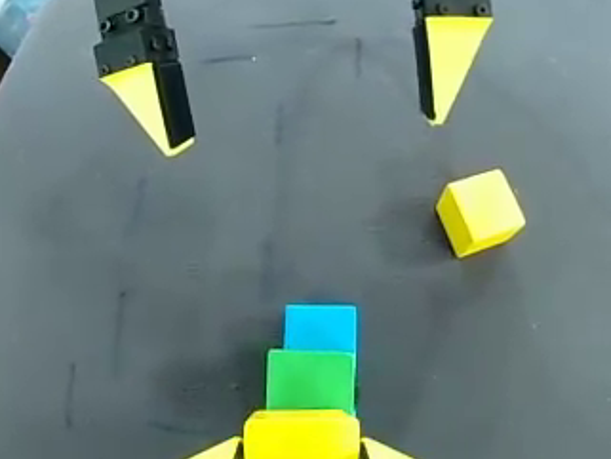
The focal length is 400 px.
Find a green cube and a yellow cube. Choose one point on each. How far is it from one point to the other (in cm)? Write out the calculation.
Green cube: pixel (305, 379), depth ≈ 13.5 cm
Yellow cube: pixel (478, 206), depth ≈ 16.8 cm
Difference in the image plane ≈ 10.6 cm
Depth difference = 16.8 - 13.5 = 3.3 cm
Straight-line distance = √(difference in the image plane² + depth difference²) = √(10.6² + 3.3²) = 11.1 cm
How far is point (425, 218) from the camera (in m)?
0.20
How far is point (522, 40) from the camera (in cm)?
21.5
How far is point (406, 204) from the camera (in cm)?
20.3
